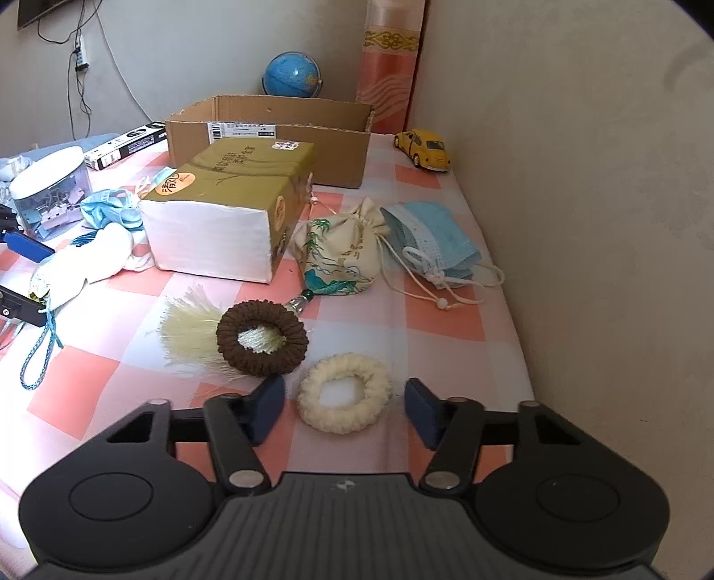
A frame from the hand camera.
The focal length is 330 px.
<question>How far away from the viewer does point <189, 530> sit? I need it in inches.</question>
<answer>1.6 in, roughly.</answer>
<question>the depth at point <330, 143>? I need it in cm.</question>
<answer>Depth: 29.7 cm.</answer>
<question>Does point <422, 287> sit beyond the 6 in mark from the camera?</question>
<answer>yes</answer>
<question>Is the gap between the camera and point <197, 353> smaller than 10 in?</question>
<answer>yes</answer>
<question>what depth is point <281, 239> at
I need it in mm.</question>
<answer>It's about 223 mm away.</answer>
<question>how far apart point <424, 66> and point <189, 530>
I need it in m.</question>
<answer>They're about 0.899 m apart.</answer>
